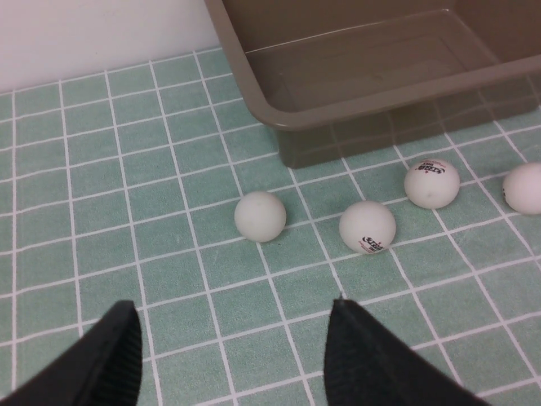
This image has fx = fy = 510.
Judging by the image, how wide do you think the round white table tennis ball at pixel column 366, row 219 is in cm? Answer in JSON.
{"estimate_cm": 4.0}
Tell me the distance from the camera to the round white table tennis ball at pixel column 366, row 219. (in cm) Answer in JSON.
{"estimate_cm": 36.8}
